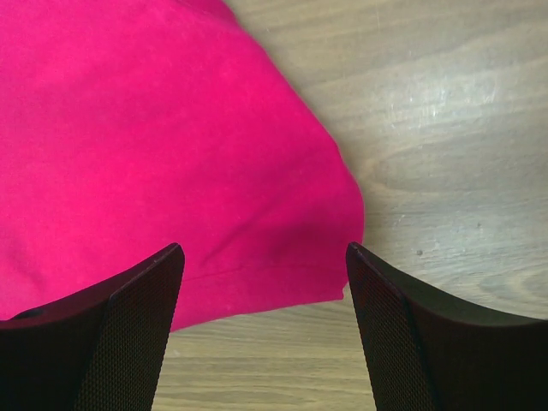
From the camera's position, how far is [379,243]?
0.629 feet

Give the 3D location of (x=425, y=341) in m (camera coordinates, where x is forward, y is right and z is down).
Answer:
(0.072, 0.032, 0.029)

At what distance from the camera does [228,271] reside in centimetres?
21.5

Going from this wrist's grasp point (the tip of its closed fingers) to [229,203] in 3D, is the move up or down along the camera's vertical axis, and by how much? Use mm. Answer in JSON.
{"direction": "up", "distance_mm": 22}

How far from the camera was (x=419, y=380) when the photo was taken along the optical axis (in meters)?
0.075

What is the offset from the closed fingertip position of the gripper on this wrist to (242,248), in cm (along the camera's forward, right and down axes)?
(6.0, -1.5, 0.6)

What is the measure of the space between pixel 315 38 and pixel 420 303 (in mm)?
152

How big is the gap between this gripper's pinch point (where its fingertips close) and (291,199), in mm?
56

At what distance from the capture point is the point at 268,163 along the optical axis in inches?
7.73

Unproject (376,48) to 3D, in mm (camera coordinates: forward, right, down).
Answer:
(175, 52, -83)

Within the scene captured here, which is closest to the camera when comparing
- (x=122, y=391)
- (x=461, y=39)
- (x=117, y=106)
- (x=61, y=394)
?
(x=61, y=394)

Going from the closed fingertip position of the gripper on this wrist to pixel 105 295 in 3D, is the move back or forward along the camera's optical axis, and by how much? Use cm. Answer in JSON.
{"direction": "back", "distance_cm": 5.9}

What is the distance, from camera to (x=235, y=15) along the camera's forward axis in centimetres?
18.7

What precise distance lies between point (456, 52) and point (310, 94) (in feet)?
0.249

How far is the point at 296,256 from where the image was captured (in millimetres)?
202

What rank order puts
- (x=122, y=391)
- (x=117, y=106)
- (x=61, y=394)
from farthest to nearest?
1. (x=117, y=106)
2. (x=122, y=391)
3. (x=61, y=394)

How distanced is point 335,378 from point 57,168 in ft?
0.757

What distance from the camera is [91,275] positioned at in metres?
0.234

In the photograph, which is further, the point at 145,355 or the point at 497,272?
the point at 497,272

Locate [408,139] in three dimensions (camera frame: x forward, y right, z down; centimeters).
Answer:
(17.9, 7.1, -3.6)

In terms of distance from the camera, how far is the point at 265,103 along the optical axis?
7.47 inches

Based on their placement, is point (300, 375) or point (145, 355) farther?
point (300, 375)

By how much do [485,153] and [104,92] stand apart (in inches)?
8.76

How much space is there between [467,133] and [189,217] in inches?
6.54

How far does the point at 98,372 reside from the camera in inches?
3.17

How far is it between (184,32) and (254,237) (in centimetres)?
12.7
